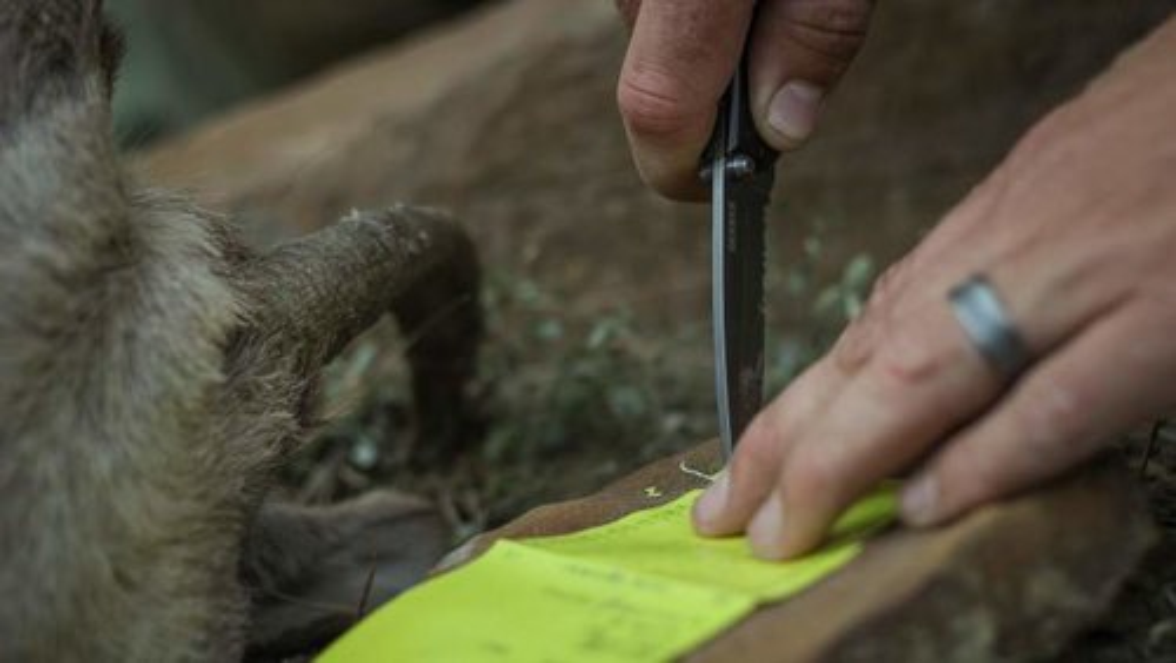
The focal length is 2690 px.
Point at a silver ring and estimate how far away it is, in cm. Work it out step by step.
Location: (989, 325)
Edges: (963, 283), (1019, 372)
Size in pixels = √((1019 − 963)² + (372 − 283)²) = 105 px
True size ≈ 2.2 cm
Depth = focal length × true size / size in pixels = 2690 × 2.2 / 105 = 56.4 cm
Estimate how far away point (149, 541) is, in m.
0.598
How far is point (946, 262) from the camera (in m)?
0.581
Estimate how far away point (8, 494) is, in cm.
58.8
